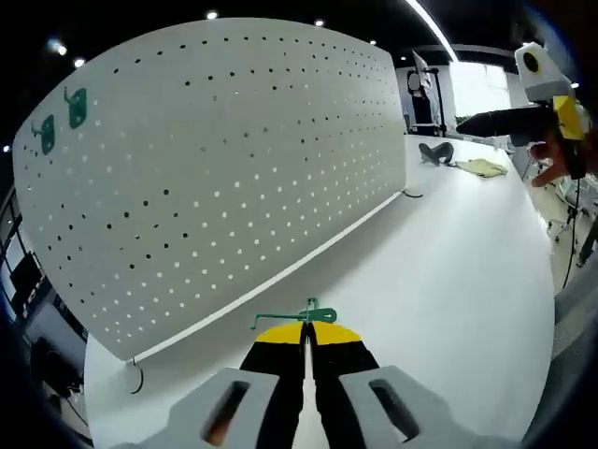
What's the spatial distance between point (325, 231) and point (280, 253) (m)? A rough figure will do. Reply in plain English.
Taking depth into account, point (325, 231) and point (280, 253) are 0.09 m apart.

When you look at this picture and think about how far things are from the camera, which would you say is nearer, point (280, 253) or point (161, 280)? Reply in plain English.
Depth-wise, of point (280, 253) and point (161, 280), the nearer is point (161, 280).

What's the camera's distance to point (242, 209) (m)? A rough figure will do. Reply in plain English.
Relative to the camera, point (242, 209) sits at a depth of 0.22 m.

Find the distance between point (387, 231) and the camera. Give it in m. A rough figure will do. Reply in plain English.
The distance from the camera to point (387, 231) comes out to 0.34 m.

